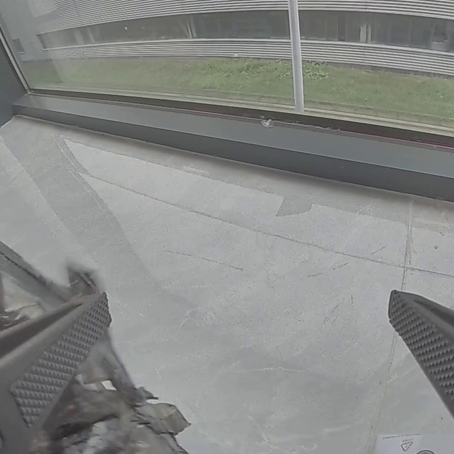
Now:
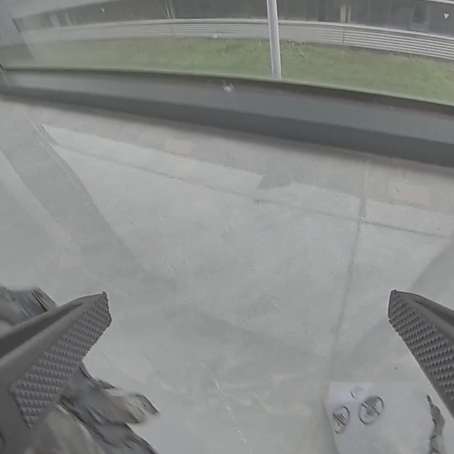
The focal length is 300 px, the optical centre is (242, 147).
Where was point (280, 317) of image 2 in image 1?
[327, 368]
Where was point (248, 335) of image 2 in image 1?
[295, 387]
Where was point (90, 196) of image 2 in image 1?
[123, 232]
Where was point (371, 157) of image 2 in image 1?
[414, 197]
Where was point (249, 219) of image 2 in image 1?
[292, 264]
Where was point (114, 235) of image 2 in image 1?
[150, 277]
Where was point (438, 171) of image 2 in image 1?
out of view
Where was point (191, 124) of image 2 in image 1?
[227, 158]
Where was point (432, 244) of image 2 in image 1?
out of view
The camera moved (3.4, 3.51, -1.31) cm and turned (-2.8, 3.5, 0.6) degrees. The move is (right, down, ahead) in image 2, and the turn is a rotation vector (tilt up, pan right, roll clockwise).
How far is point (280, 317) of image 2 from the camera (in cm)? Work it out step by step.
In image 1: (327, 368)
Lens distortion: too large to triangulate
Depth by eye ≈ 28.9 cm
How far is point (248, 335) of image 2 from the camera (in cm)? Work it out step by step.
In image 1: (295, 387)
Lens distortion: too large to triangulate
Depth by eye ≈ 27.9 cm
